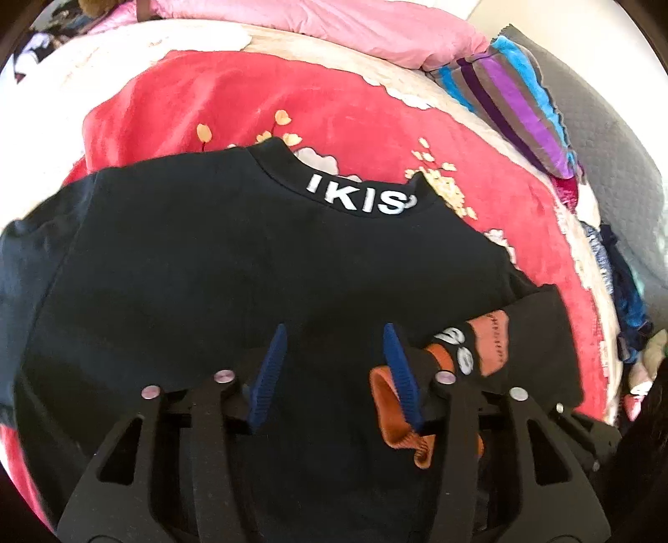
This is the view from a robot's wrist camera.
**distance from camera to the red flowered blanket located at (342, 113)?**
Roughly 0.243 m

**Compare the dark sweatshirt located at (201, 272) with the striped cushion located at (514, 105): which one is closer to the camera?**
The dark sweatshirt

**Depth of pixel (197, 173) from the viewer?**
Roughly 0.135 m

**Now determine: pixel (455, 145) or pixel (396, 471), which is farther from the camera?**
Pixel (455, 145)

